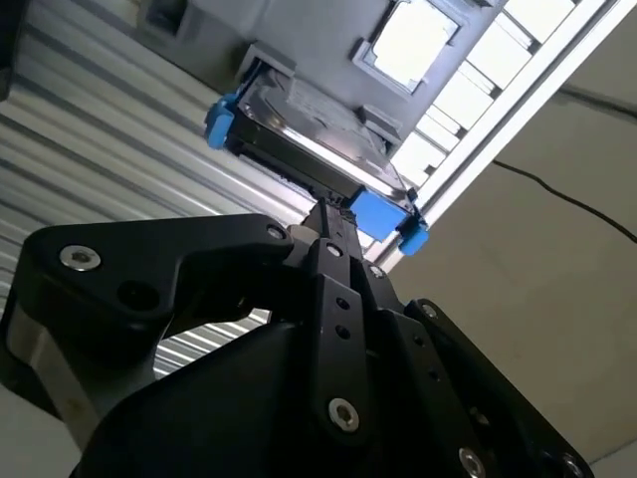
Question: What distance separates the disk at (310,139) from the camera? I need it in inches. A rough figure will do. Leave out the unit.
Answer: 7

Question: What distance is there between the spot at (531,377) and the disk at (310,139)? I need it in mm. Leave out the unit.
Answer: 2011

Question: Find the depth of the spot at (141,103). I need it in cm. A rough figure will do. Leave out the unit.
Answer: 31

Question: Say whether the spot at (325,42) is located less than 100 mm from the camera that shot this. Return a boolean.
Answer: false

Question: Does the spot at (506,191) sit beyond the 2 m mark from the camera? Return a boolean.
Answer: false

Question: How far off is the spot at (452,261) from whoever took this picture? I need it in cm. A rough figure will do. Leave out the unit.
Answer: 141

